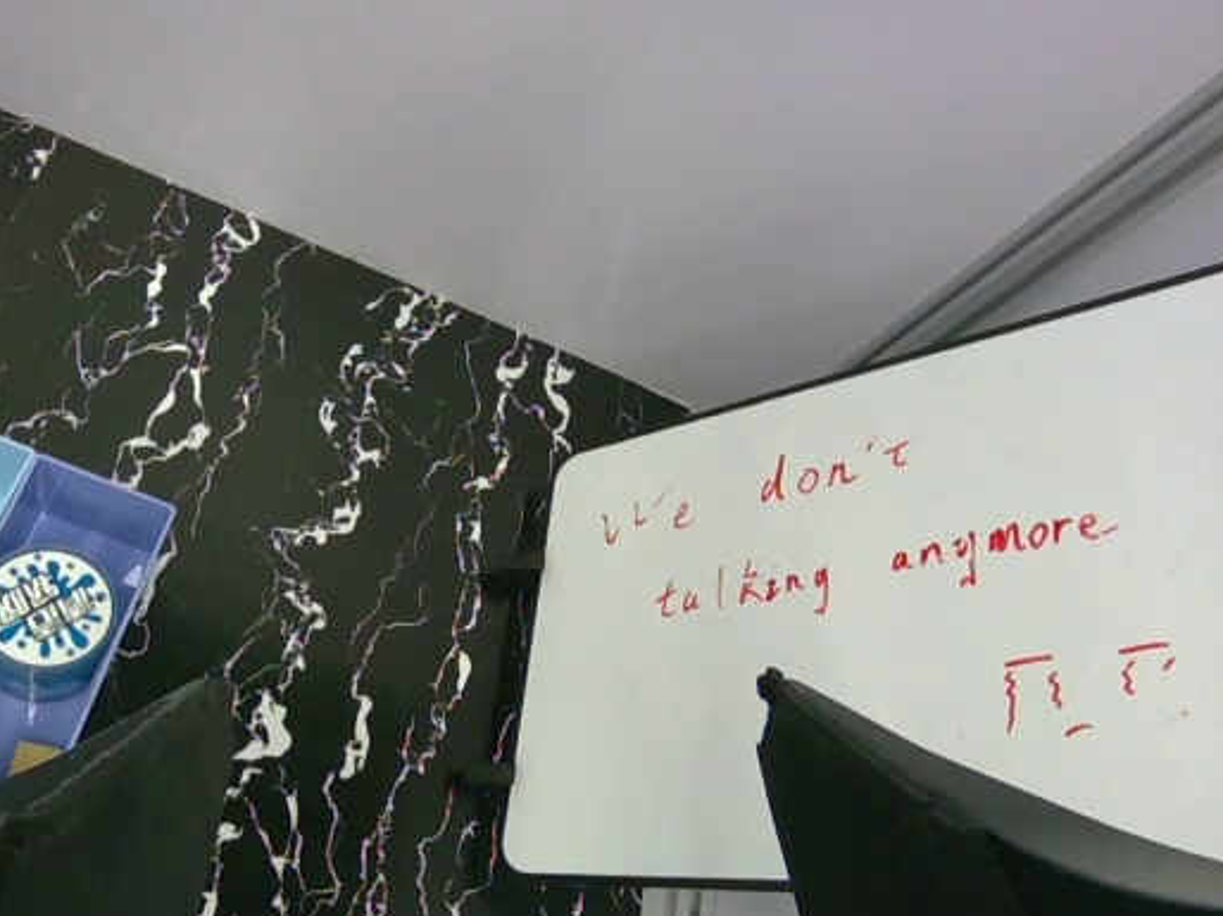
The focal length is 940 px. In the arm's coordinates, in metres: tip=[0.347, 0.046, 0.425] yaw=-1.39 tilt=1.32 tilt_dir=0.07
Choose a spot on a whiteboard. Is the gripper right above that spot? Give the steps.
Whiteboard: at (1064, 650)
Spot straight below the gripper: (200, 913)
Offset right in the picture ≈ 0.325 m
Offset up in the picture ≈ 0.095 m
Picture right, in the arm's axes = (cos(yaw), sin(yaw)) = (cos(-1.39), sin(-1.39)) = (0.180, -0.984)
Picture up, in the arm's axes = (-sin(yaw), cos(yaw)) = (0.984, 0.180)
Move = offset right × picture right + offset up × picture up = 0.325 × (0.180, -0.984) + 0.095 × (0.984, 0.180) = (0.152, -0.303) m
Target = tip + move = (0.347, 0.046) + (0.152, -0.303) = (0.499, -0.257) m
Distance to move = √(0.152² + (-0.303)²) = 0.339 m
Lined up (within 0.02 m)? 0.339 ≥ 0.02, so no
